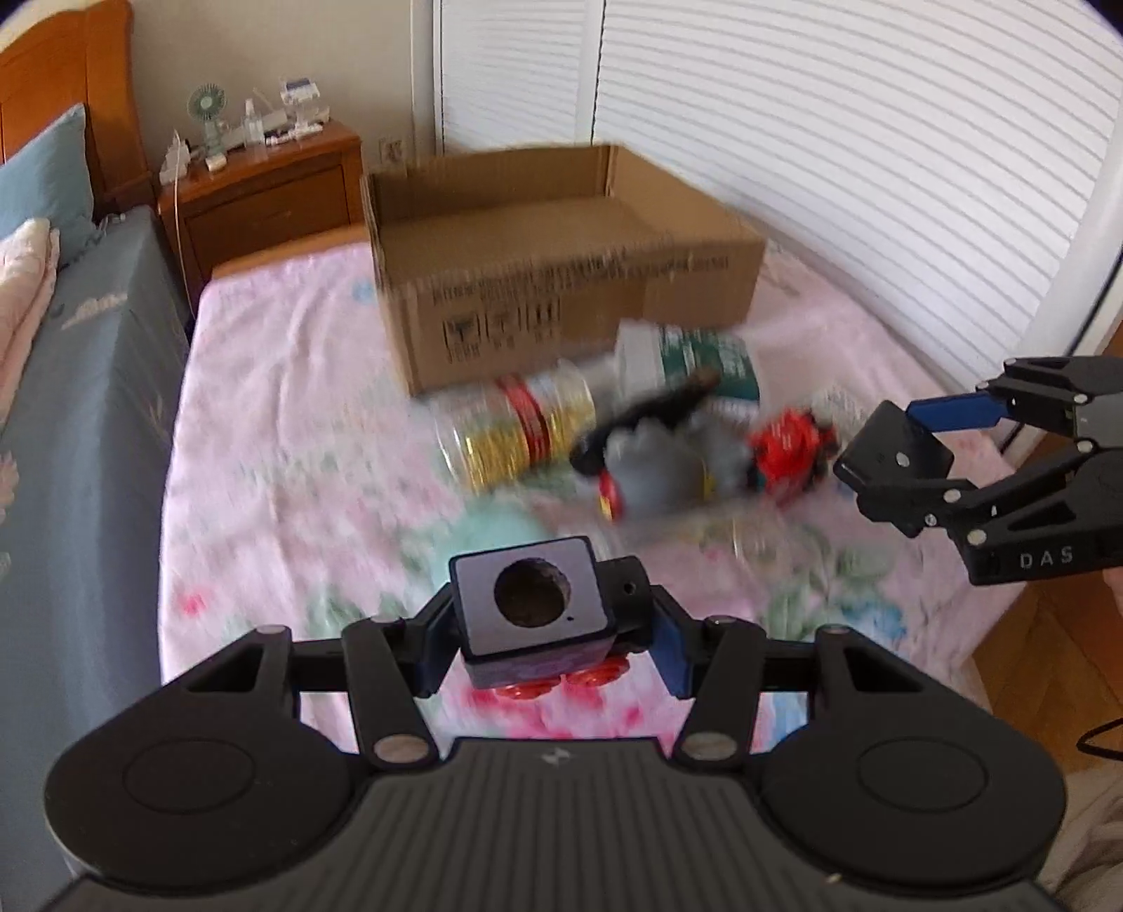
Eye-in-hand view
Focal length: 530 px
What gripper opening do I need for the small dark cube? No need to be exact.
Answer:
About 3 cm
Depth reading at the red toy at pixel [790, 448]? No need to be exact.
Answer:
About 23 cm
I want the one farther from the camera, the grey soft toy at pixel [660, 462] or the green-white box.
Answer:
The green-white box
